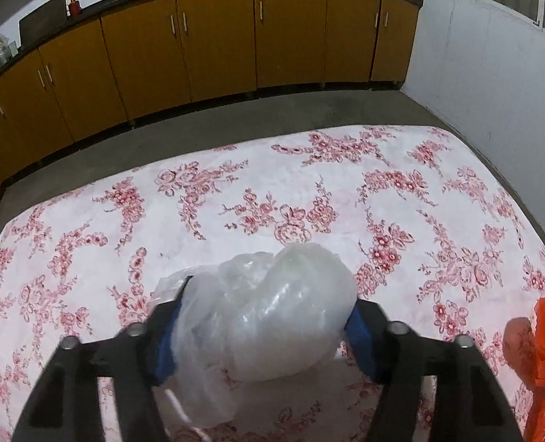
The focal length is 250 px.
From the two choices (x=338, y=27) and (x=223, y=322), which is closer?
(x=223, y=322)

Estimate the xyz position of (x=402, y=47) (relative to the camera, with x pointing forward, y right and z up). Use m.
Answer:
(1.244, 0.931, 1.226)

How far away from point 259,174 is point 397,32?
178.8cm

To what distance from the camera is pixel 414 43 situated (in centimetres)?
122.3

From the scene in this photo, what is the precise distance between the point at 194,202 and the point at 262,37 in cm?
130.1

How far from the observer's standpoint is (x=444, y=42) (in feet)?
3.231

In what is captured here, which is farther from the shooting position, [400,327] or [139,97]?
[139,97]

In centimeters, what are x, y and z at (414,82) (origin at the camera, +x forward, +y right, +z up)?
(140.9, 106.9, 103.8)

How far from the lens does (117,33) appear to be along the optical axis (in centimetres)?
74.2

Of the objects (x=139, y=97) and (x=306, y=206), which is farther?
(x=139, y=97)

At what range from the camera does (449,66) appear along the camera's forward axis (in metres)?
1.054

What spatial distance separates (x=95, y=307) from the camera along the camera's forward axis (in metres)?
0.114

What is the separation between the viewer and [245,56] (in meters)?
1.107

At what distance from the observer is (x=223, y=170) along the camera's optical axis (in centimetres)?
18.0

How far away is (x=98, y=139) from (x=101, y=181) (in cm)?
140.8

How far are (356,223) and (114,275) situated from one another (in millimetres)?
157

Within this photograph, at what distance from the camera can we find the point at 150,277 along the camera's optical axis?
0.420 feet
